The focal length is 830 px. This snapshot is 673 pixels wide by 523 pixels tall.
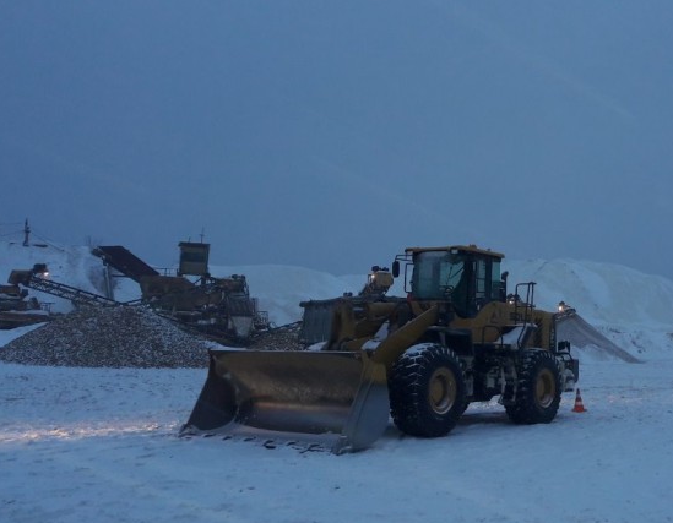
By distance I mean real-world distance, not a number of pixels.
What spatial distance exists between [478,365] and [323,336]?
27.8 feet

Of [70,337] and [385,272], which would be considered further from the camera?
[70,337]

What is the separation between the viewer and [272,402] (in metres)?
11.2

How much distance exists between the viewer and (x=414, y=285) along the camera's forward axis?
12.7 metres

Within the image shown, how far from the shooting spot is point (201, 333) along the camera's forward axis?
30648 mm

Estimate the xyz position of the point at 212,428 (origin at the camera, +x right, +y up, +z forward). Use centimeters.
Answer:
(-164, -221, 1107)

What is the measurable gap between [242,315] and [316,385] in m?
21.8

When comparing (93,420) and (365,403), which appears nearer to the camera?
(365,403)

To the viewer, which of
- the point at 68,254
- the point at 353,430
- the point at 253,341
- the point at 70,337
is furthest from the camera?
the point at 68,254

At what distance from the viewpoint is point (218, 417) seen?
11.2 meters

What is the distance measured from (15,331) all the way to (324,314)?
1505 centimetres

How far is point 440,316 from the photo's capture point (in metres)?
12.0

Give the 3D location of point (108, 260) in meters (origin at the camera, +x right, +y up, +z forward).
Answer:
(-13.82, 0.07, 50.75)

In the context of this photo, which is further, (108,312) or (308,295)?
(308,295)

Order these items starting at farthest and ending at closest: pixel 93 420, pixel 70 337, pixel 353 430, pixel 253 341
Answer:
pixel 253 341 > pixel 70 337 > pixel 93 420 > pixel 353 430

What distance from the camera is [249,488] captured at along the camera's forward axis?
24.3 ft

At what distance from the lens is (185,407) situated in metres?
14.0

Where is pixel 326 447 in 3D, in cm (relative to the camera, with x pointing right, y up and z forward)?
(-11, -216, 962)

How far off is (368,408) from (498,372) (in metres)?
3.71

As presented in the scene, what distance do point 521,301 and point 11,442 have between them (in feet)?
26.8

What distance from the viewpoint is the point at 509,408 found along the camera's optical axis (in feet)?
42.3

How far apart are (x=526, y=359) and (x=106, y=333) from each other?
44.6ft

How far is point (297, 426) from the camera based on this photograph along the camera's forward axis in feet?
35.3
